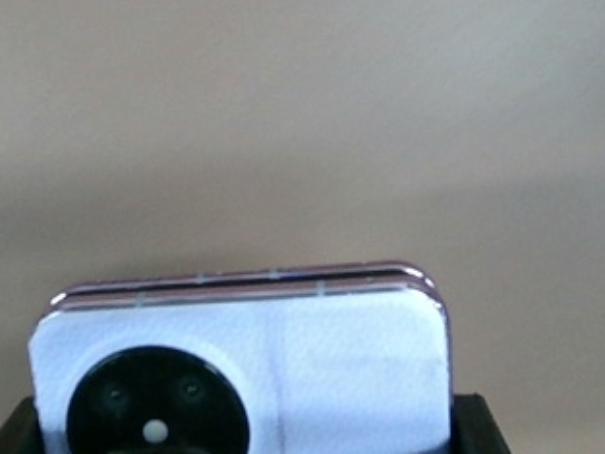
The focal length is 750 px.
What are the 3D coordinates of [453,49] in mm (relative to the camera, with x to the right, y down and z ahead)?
(52, -62, 255)

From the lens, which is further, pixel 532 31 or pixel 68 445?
pixel 532 31

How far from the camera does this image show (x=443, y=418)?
13.5cm

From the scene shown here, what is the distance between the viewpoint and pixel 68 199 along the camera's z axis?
0.853 ft

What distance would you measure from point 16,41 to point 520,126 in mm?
178

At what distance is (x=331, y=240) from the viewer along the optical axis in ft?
0.866

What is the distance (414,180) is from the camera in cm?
26.1

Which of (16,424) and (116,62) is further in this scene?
(116,62)

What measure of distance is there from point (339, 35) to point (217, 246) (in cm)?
8.5

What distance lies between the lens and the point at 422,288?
13.1 centimetres

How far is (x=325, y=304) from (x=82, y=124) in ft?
0.519

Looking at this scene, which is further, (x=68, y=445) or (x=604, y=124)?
(x=604, y=124)

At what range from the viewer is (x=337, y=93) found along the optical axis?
0.842 ft

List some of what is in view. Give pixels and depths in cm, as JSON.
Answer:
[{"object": "phone", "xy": [242, 424], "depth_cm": 13.2}]

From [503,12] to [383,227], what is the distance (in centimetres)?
8.6

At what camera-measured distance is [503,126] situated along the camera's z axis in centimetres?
25.9

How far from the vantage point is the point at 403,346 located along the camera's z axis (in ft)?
0.430

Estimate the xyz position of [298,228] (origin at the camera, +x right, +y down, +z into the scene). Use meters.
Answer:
(-0.001, 0.000, 0.263)
